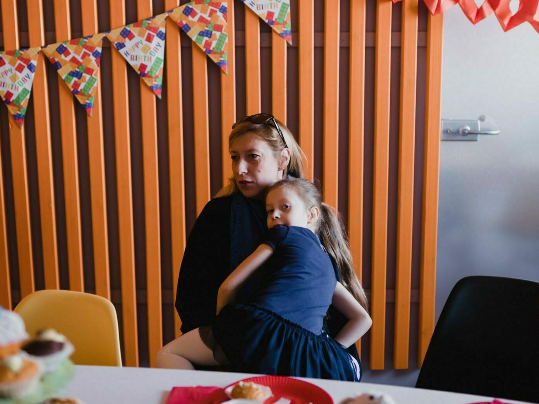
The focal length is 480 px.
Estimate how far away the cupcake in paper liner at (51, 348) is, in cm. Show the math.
Edge pixels: (35, 335), (63, 363)
True size ~ 5.5 cm
Size in pixels = sqrt((63 - 35)**2 + (363 - 335)**2) = 40 px
Distance = focal length * true size / size in pixels = 480 * 5.5 / 40 = 66.0 cm
